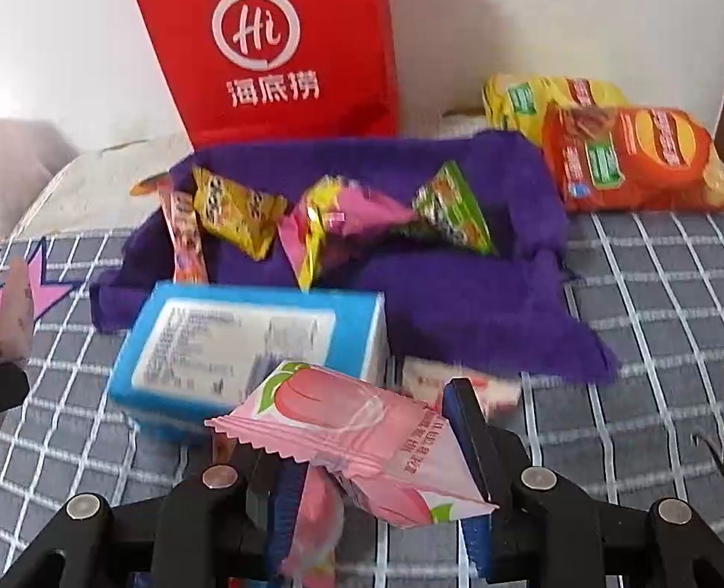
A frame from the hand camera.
[request] How far is the pink peach packet at <363, 435> from me, looking through this camera in meters? Use a full sentence.
[reply] From where the picture was taken, the pink peach packet at <363, 435> is about 0.090 meters away.
[request] Which sits further from the lens, point <107, 250> or the blue box at <251, 356>? Use a full sentence.
[reply] Of the blue box at <251, 356> and point <107, 250>, the one farther from the camera is point <107, 250>.
[request] I'd like the distance from the camera to the red paper bag at <274, 19>. Use meters. Use a full sentence.
[reply] The scene depth at the red paper bag at <274, 19> is 0.347 meters.
[request] What's the distance to point <8, 151> from the camera position in meters? Use a full sentence.
[reply] Looking through the camera, point <8, 151> is about 0.508 meters away.
